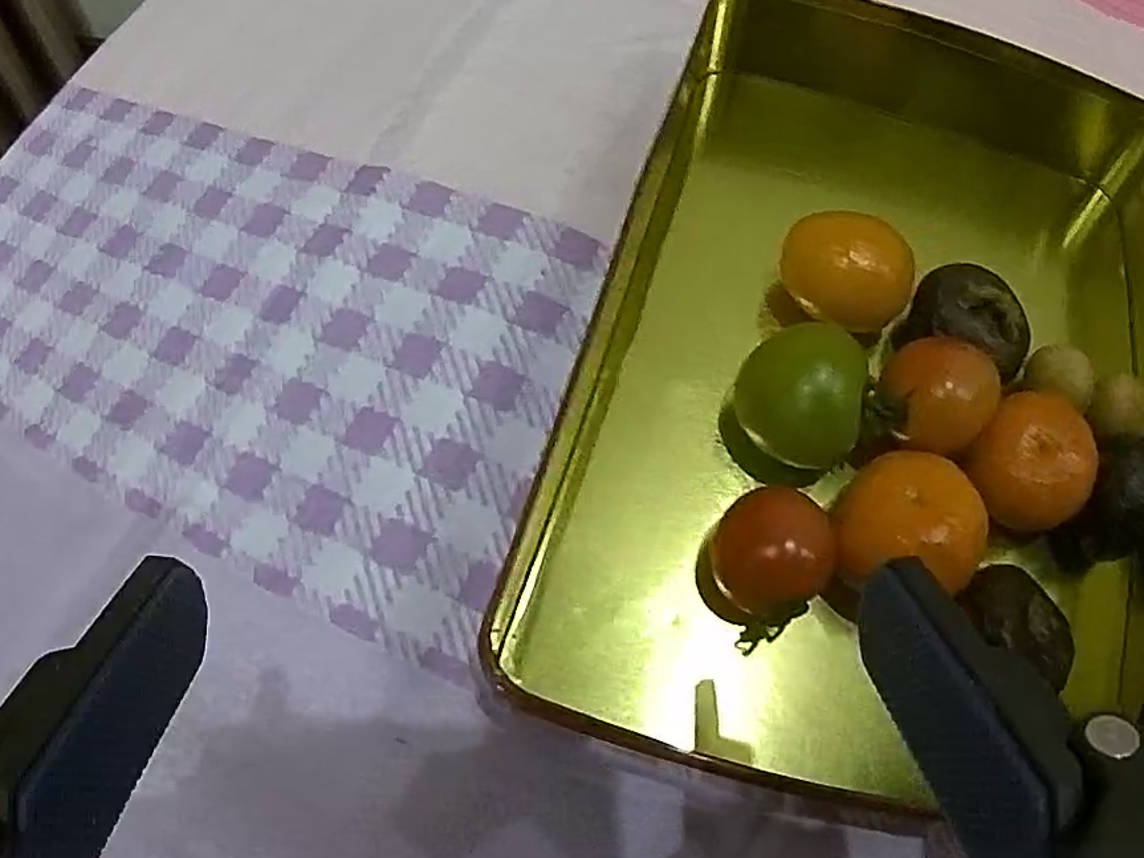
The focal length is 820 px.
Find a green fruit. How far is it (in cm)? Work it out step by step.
Pixel: (800, 394)
Edges: (775, 459), (832, 325)
Apparent size = sqrt((832 - 775)**2 + (459 - 325)**2) = 146 px
Physical size ~ 3.7 cm
Depth = focal length * physical size / apparent size = 820 * 3.7 / 146 = 20.8 cm
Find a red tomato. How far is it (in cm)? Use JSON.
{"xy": [774, 549], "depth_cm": 17.7}
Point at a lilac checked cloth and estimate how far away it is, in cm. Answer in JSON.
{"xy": [218, 280], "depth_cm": 25.3}
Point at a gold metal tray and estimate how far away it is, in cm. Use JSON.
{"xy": [642, 228], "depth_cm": 20.4}
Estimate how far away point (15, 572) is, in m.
0.202
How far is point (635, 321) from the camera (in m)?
0.235
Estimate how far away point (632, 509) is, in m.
0.209
